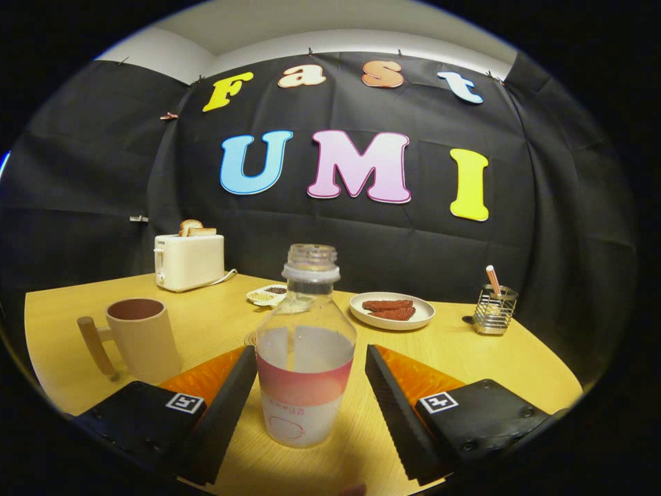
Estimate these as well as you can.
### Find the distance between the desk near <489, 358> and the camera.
Approx. 0.264 m.

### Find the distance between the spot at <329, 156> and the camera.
Approx. 0.735 m.

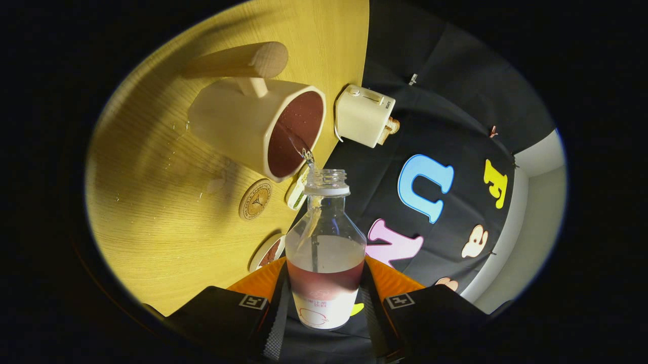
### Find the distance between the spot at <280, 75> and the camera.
Approx. 0.182 m.

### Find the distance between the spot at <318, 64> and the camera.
Approx. 0.249 m.

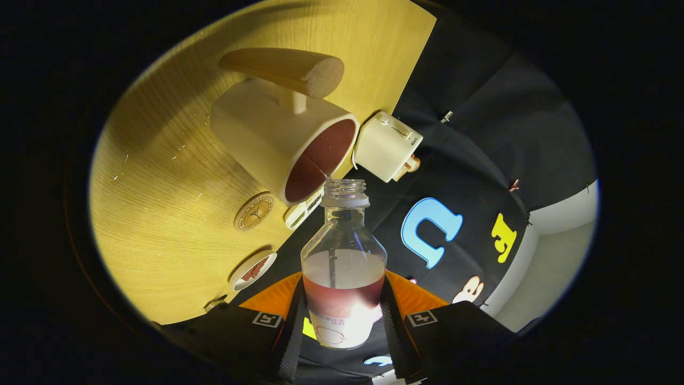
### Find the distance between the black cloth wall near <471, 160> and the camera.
Approx. 0.870 m.

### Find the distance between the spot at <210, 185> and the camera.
Approx. 0.146 m.

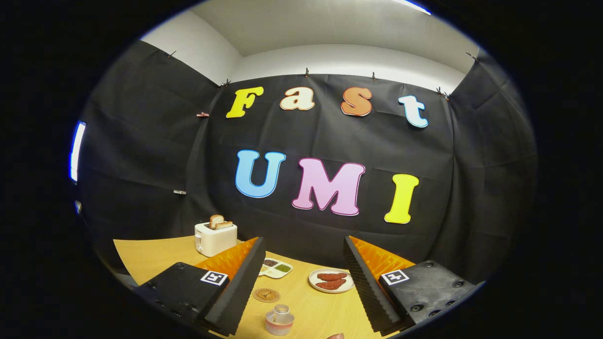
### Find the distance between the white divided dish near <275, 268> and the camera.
Approx. 0.535 m.

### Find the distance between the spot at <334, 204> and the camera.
Approx. 0.768 m.

